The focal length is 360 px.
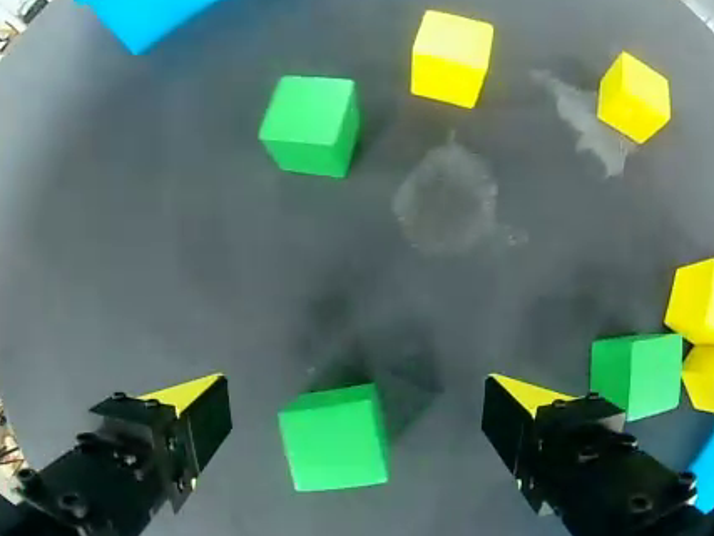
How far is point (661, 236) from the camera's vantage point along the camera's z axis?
0.118 meters

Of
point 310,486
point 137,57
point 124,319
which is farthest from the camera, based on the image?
point 137,57

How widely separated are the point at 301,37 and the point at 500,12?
11.2 centimetres

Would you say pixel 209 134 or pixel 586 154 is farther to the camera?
pixel 209 134

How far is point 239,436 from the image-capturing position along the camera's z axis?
131mm

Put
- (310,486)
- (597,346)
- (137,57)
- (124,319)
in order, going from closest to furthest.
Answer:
1. (310,486)
2. (597,346)
3. (124,319)
4. (137,57)

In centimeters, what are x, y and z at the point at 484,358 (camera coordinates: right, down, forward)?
(4.7, 3.4, 12.4)

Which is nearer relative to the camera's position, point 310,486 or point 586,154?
point 310,486

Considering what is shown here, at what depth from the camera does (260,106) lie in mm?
153

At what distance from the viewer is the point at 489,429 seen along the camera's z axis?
0.327ft

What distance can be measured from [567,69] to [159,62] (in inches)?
9.37

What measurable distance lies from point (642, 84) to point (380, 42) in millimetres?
130

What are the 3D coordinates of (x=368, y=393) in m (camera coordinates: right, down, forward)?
(0.004, 0.041, 0.110)

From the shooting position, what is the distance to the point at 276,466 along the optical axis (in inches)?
5.00

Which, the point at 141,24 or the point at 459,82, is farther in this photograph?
the point at 141,24

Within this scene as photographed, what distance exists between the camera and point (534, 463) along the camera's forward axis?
0.068 meters

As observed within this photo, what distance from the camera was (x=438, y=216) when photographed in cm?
13.4

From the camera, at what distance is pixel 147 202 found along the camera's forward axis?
0.505ft

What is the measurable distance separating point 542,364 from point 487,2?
0.191 meters

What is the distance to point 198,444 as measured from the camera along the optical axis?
3.21 inches

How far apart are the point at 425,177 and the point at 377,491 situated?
128 millimetres

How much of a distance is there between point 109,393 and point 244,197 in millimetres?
125

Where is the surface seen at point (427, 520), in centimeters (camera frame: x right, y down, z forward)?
(2.7, 10.4, 11.5)
